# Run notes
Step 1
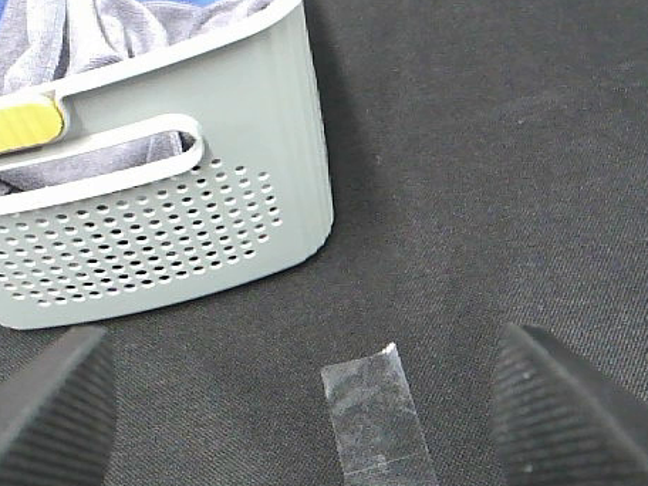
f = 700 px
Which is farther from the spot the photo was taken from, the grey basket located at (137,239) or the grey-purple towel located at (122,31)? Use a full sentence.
As for the grey basket located at (137,239) and the grey-purple towel located at (122,31), the farther away is the grey-purple towel.
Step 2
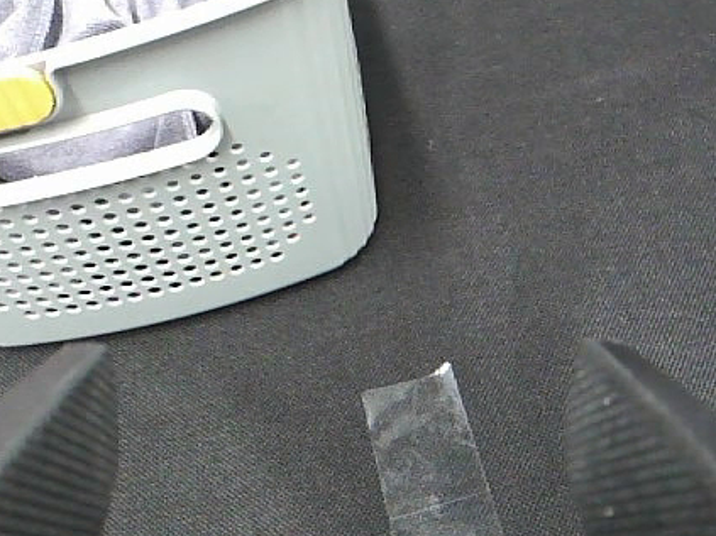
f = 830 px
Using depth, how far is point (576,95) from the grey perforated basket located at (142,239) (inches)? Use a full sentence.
The straight-line distance between point (576,95) and the grey perforated basket located at (142,239) is 10.6 inches.
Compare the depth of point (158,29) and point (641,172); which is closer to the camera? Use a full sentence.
From the camera's viewpoint, the closer of point (158,29) and point (641,172) is point (158,29).
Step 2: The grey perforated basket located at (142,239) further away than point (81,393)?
Yes
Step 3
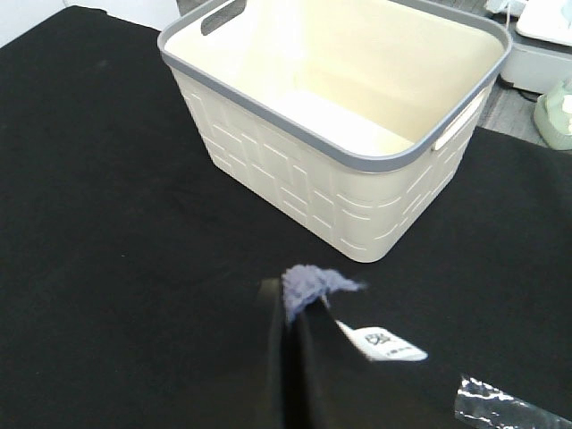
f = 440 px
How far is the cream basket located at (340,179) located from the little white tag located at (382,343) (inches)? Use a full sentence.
The distance from the cream basket located at (340,179) to the little white tag located at (382,343) is 7.6 inches.
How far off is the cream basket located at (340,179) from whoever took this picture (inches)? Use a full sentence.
From the viewpoint of this photo, the cream basket located at (340,179) is 16.7 inches away.
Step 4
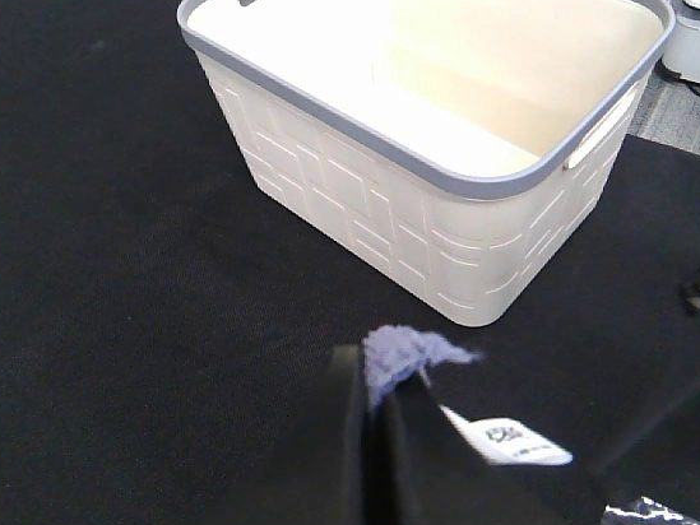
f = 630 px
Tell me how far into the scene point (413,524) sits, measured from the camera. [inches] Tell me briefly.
The depth of point (413,524) is 2.6 inches.
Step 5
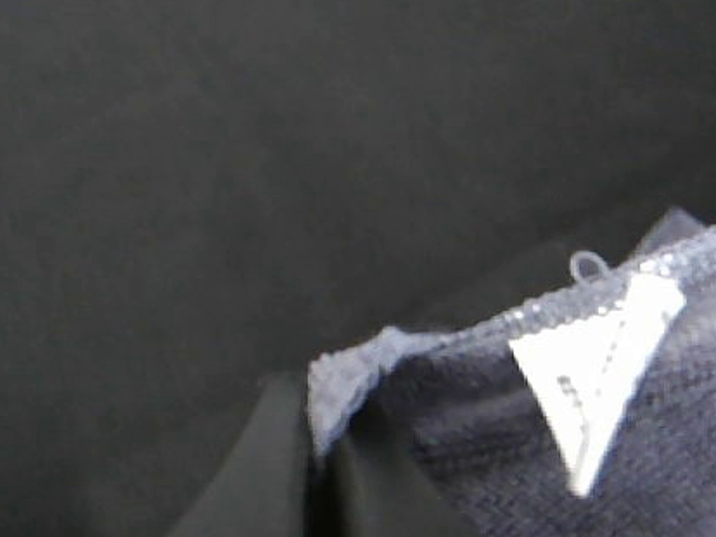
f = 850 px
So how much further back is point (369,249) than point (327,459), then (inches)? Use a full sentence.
Point (369,249) is farther from the camera than point (327,459) by 17.8 inches.
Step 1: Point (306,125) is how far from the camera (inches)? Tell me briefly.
The range from the camera to point (306,125) is 14.0 inches.
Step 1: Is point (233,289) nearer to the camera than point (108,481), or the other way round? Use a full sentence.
Of point (108,481) and point (233,289), the camera is closer to point (108,481).
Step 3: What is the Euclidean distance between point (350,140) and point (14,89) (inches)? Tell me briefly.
The Euclidean distance from point (350,140) to point (14,89) measures 25.5 inches.
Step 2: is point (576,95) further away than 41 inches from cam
No
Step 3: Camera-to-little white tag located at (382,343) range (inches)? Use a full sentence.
By my estimate, the little white tag located at (382,343) is 19.0 inches from the camera.
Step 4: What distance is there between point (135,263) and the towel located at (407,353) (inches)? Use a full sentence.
Measured in 3D, the distance from point (135,263) to the towel located at (407,353) is 22.5 inches.
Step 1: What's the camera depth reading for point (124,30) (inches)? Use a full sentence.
Seen from the camera, point (124,30) lies at a depth of 17.1 inches.
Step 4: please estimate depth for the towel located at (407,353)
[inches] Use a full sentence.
The distance between the lens and the towel located at (407,353) is 4.4 inches.
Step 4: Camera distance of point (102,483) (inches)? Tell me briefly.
Measured from the camera, point (102,483) is 20.2 inches away.
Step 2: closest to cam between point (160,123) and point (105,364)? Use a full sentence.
Of point (160,123) and point (105,364), nearest the camera position is point (105,364).
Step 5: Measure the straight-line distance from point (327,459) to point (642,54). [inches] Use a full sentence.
Taking depth into account, point (327,459) and point (642,54) are 22.4 inches apart.
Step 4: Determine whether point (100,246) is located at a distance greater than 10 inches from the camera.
Yes
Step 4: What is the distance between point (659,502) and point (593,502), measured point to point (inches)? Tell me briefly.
Between point (659,502) and point (593,502), the distance is 1.8 inches.
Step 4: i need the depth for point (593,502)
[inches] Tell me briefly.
Point (593,502) is at a depth of 18.1 inches.
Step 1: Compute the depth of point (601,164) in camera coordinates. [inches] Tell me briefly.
In camera coordinates, point (601,164) has a depth of 18.1 inches.
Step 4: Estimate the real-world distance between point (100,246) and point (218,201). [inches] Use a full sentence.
A straight line from point (100,246) to point (218,201) would be 5.0 inches long.
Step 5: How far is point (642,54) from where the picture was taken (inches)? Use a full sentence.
Relative to the camera, point (642,54) sits at a depth of 23.7 inches.
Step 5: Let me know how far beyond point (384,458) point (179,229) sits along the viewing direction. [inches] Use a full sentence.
From the viewpoint, point (179,229) is farther than point (384,458) by approximately 19.3 inches.
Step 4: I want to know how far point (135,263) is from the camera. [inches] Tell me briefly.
Point (135,263) is at a depth of 25.1 inches.
